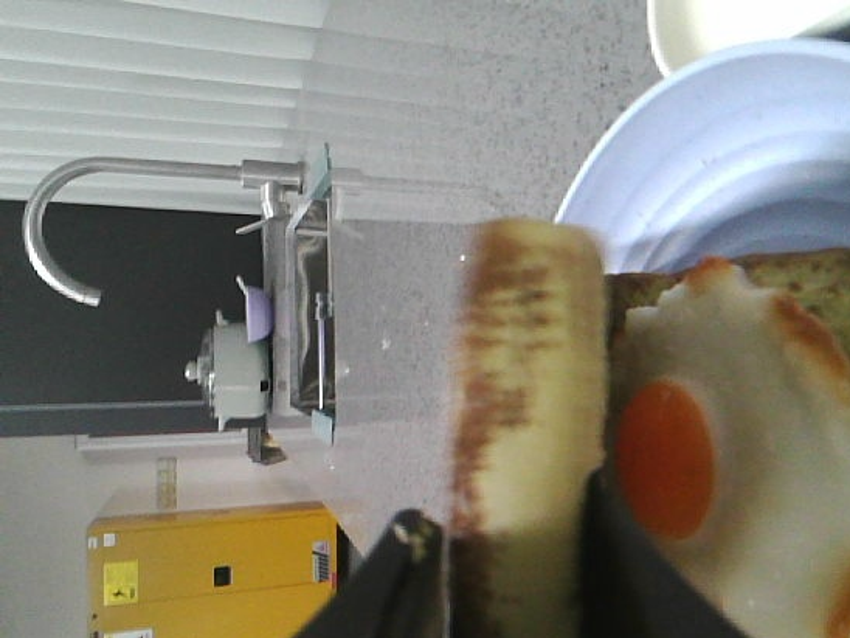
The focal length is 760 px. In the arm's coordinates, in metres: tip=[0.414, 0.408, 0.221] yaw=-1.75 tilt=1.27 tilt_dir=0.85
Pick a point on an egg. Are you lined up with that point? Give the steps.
Egg: pixel (731, 468)
Where the gripper would land, going straight down: (835, 545)
Error right in the image ≈ -0.024 m
Error up in the image ≈ 0.014 m
Image right, in the arm's axes = (cos(yaw), sin(yaw)) = (cos(-1.75), sin(-1.75)) = (-0.178, -0.984)
Image up, in the arm's axes = (-sin(yaw), cos(yaw)) = (0.984, -0.178)
Move = error right × image right + error up × image up = -0.024 × (-0.178, -0.984) + 0.014 × (0.984, -0.178) = (0.018, 0.021) m
New position = tip + move = (0.414, 0.408) + (0.018, 0.021) = (0.432, 0.429) m
Length of the move = √(0.018² + 0.021²) = 0.028 m
Lined up (within 0.02 m)? 0.028 ≥ 0.02, so no
